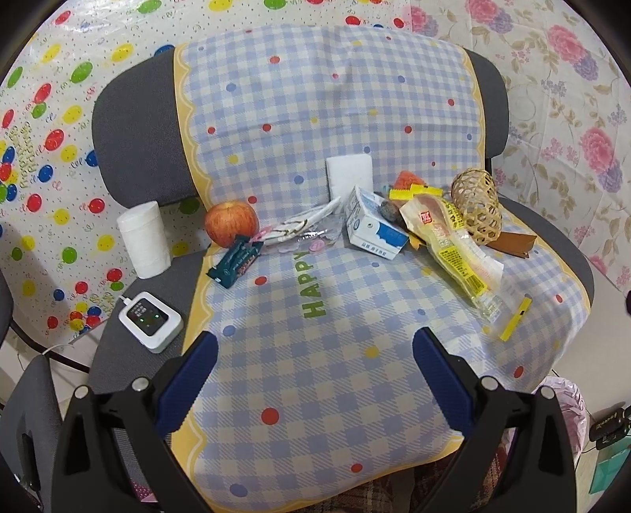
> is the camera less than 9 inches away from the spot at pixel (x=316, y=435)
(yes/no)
Yes.
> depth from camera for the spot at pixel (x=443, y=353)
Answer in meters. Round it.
0.08 meters.
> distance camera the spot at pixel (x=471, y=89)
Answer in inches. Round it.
13 inches.
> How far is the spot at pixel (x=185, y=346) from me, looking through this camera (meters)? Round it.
0.23 meters.
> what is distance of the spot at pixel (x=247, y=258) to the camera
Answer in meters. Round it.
0.31 meters.
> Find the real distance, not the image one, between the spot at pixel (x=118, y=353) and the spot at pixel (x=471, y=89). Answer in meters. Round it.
0.74 meters.
